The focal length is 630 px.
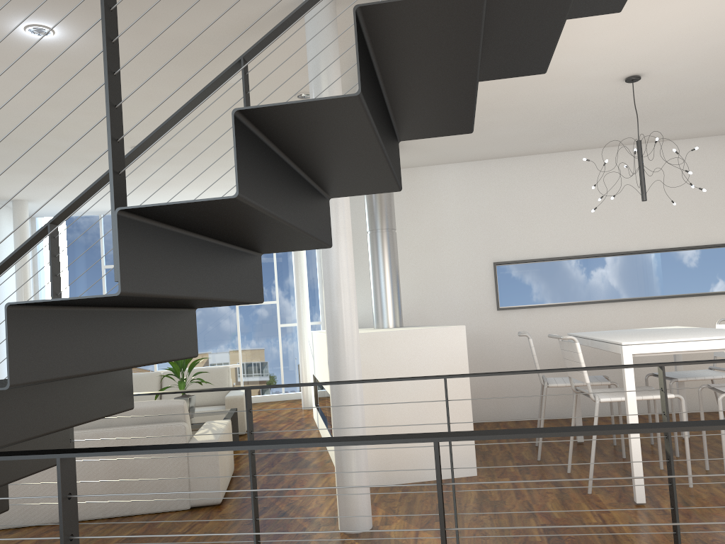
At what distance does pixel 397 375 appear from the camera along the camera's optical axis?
349 centimetres

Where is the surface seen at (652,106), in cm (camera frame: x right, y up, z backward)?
(194, 121, -419)

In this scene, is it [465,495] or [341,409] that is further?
[465,495]

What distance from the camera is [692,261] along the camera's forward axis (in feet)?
16.9

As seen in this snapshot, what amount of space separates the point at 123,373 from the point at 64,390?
33 cm

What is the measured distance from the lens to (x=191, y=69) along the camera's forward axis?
3.58 meters

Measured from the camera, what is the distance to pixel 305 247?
2.03 meters

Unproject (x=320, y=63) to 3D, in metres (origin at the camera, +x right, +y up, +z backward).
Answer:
(-0.19, 1.01, -2.81)

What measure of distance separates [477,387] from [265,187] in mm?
4224

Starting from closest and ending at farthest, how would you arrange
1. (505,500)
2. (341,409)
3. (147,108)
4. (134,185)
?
(341,409), (505,500), (147,108), (134,185)

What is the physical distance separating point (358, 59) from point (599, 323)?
451 cm

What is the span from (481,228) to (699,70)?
2101 mm

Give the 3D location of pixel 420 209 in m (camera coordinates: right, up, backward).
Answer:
(0.50, 0.68, -5.41)

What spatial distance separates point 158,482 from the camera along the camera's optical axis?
3.22 meters

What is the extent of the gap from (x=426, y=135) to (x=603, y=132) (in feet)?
10.6

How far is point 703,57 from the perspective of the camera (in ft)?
11.1

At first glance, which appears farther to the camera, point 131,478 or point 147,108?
point 147,108

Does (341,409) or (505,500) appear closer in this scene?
(341,409)

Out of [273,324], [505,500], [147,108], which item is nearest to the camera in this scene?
[505,500]

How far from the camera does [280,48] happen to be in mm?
3382

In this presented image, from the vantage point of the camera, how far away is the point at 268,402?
299 inches

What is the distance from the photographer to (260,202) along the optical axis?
132 cm

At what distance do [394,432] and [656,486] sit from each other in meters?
1.33
